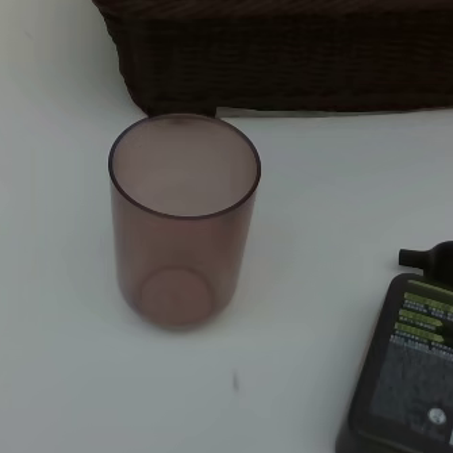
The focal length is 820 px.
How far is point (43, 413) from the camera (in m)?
0.406
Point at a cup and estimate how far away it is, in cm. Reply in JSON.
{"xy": [183, 219], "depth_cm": 35.4}
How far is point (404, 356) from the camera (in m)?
0.394
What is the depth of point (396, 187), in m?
0.506
